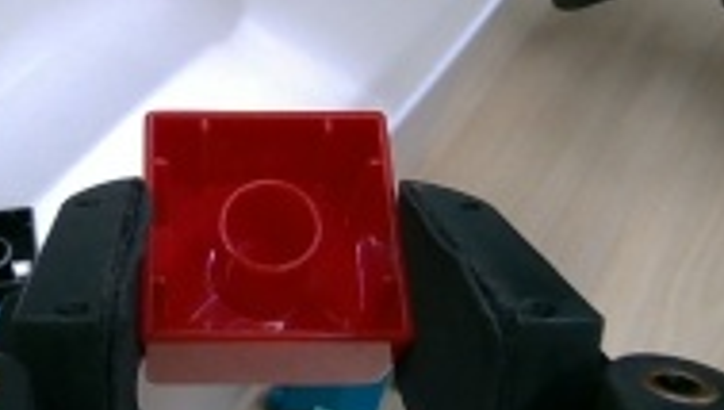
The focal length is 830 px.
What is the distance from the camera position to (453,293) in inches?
3.41

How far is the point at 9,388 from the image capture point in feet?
0.211

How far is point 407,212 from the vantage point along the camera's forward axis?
99mm

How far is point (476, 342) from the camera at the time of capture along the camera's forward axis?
81 millimetres

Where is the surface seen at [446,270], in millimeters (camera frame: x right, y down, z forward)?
(8, 7, 89)

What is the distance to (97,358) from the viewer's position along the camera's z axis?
0.234 ft

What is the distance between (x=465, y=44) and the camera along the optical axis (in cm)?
20.5

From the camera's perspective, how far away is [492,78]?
428mm

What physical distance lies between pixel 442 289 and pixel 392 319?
11 millimetres

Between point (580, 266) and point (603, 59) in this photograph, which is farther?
point (603, 59)

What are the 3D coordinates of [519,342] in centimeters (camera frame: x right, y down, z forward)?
(1.3, 1.2, 7.7)

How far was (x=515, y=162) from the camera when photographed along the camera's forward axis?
39.8cm

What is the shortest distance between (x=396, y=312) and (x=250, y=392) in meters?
0.210

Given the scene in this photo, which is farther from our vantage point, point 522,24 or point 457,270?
point 522,24

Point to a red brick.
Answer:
(273, 254)

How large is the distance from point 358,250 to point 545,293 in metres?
0.034

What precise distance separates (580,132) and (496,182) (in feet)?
0.195

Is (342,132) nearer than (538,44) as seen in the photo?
Yes
